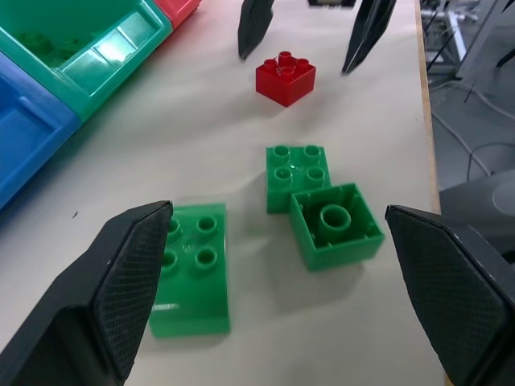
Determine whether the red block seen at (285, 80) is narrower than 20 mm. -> no
